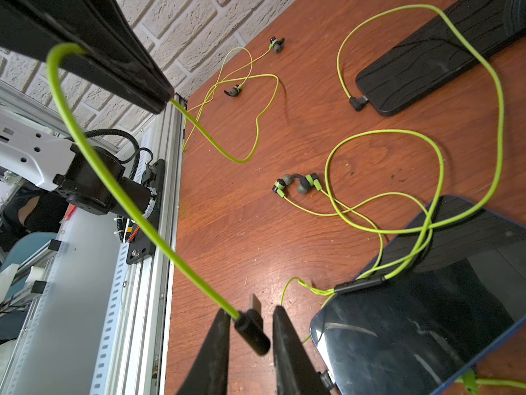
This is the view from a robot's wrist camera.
What distance along the pointing axis separates the jaws from the inline remote?
Answer: ~5.3 cm.
What's the image-vertical offset of the glossy blue-rimmed phone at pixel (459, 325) from the gripper's line in the wrist camera?
Answer: 3.1 cm down.
Is the inline remote positioned to the left or right of the gripper in this frame?
Answer: Right.
What forward distance along the gripper's axis separates the fingertips from the glossy blue-rimmed phone?
Answer: ~2.0 cm.
By how much, and which way, is the glossy blue-rimmed phone off to the side of the gripper?
Answer: 11.7 cm to the right.
